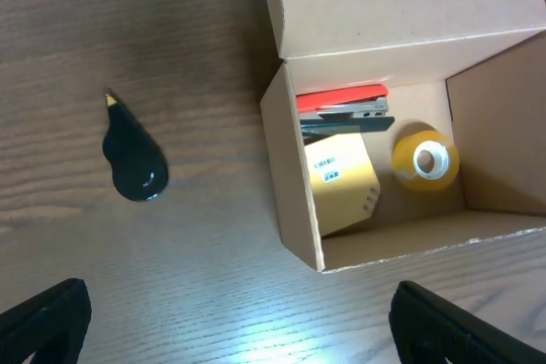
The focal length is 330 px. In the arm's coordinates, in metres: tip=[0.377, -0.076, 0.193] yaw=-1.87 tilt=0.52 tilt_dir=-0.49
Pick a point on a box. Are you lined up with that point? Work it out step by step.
Box: pixel (460, 54)
Spot straight below the gripper: (211, 232)
Offset right in the image ≈ 0.185 m
Offset up in the image ≈ 0.144 m
Image right, in the arm's axes = (cos(yaw), sin(yaw)) = (cos(-1.87), sin(-1.87)) = (-0.295, -0.956)
Image up, in the arm's axes = (-sin(yaw), cos(yaw)) = (0.956, -0.295)
Move = offset right × image right + offset up × image up = 0.185 × (-0.295, -0.956) + 0.144 × (0.956, -0.295) = (0.083, -0.219) m
New position = tip + move = (0.377, -0.076) + (0.083, -0.219) = (0.460, -0.295) m
Length of the move = √(0.083² + (-0.219)²) = 0.234 m
Lined up (within 0.02 m)? 0.234 ≥ 0.02, so no
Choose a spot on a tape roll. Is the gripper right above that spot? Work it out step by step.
Tape roll: pixel (424, 156)
Spot straight below the gripper: (211, 232)
Offset right in the image ≈ 0.193 m
Offset up in the image ≈ 0.072 m
Image right, in the arm's axes = (cos(yaw), sin(yaw)) = (cos(-1.87), sin(-1.87)) = (-0.295, -0.956)
Image up, in the arm's axes = (-sin(yaw), cos(yaw)) = (0.956, -0.295)
Move = offset right × image right + offset up × image up = 0.193 × (-0.295, -0.956) + 0.072 × (0.956, -0.295) = (0.012, -0.206) m
New position = tip + move = (0.377, -0.076) + (0.012, -0.206) = (0.389, -0.282) m
Length of the move = √(0.012² + (-0.206)²) = 0.206 m
Lined up (within 0.02 m)? 0.206 ≥ 0.02, so no
